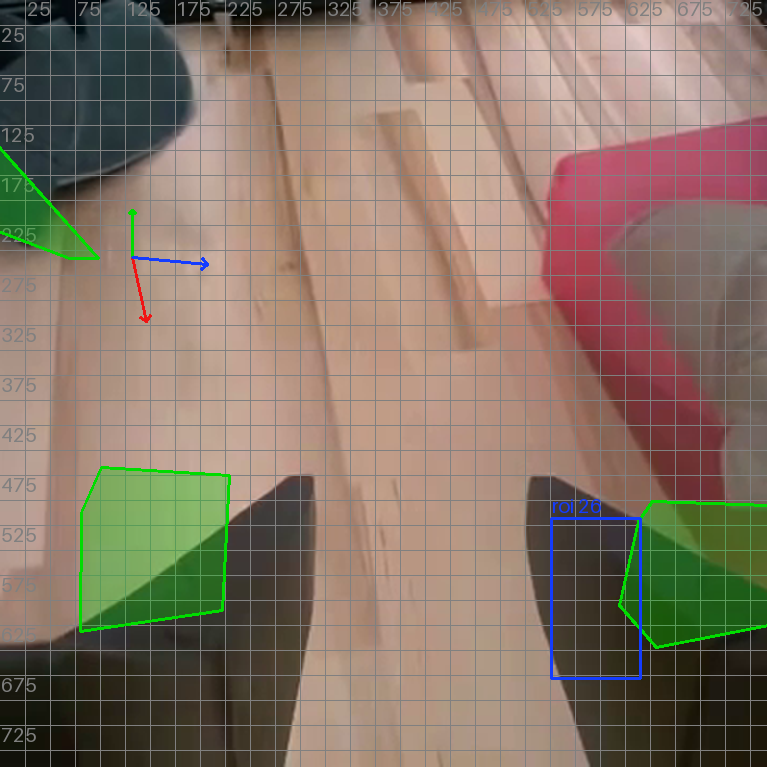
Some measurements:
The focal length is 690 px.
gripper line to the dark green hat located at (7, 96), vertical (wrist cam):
7.3 centimeters up.
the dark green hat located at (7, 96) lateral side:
Left.
